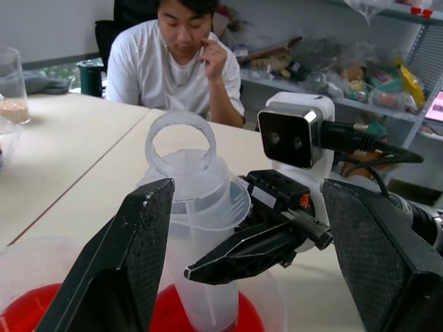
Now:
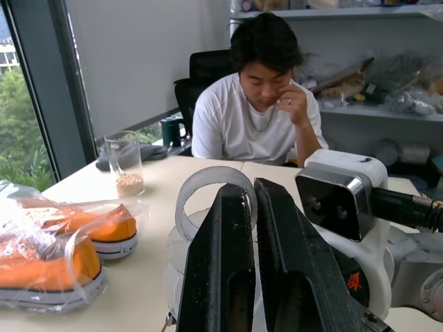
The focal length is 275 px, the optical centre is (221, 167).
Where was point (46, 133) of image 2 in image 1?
out of view
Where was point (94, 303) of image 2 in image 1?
out of view
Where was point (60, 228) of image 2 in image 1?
out of view
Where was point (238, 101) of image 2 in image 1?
[158, 49]
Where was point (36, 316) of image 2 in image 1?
out of view
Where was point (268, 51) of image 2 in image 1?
out of view
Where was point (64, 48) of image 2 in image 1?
out of view
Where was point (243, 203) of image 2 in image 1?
on the gripper
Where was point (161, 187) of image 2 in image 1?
[51, 120]
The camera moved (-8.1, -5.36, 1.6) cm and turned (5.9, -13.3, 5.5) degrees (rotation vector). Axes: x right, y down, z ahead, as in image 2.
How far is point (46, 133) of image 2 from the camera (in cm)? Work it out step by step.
Same point in image 1: out of view, so can't triangulate
Estimated depth ≈ 106.1 cm
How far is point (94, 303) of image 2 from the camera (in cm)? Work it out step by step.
Same point in image 1: out of view, so can't triangulate
Estimated depth ≈ 33.9 cm
